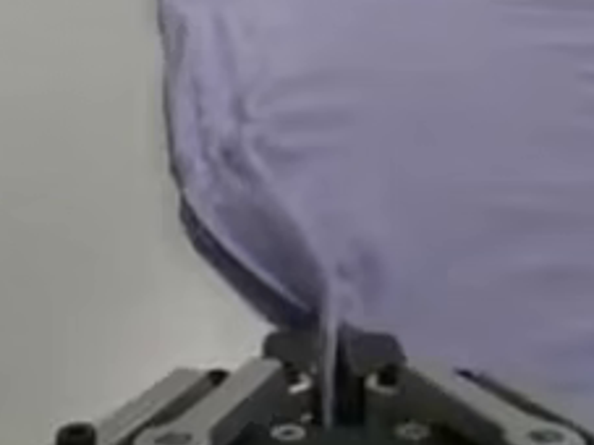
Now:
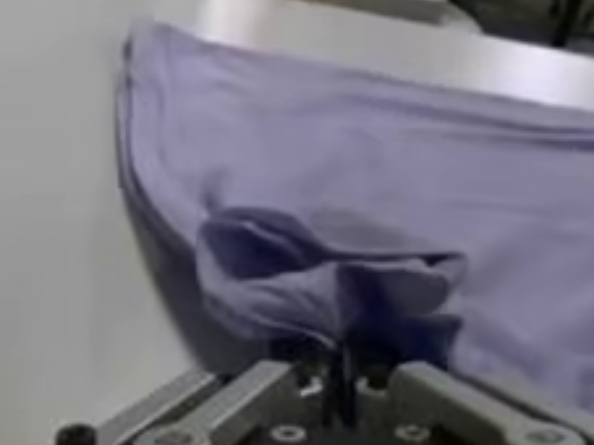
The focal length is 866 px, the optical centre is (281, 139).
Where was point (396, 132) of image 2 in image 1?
[438, 18]
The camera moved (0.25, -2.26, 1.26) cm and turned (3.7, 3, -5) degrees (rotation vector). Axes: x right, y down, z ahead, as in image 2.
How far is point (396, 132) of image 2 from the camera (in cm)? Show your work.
Same point in image 1: (438, 18)
Lens distortion: small
With the camera's turn undone = (438, 18) rotated by (-3.7, -3, 5) degrees = (398, 87)
Shift in y = 87 - 132 = -45 px
Pixels from centre = 87 - 139 = -52 px
Depth = (focal length * move down - pixels from centre * move ahead) / shift = (866 * (-2.26) - (-52) * 1.26) / (-45) = (-1957.16 - (-65.52)) / (-45) = -1891.64 / (-45) = 42.0 cm
